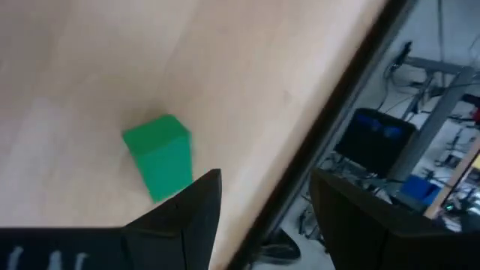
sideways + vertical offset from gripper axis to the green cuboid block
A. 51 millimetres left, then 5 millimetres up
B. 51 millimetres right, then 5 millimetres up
A. 51 millimetres left, then 5 millimetres up
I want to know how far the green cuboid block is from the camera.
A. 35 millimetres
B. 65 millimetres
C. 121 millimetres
C. 121 millimetres
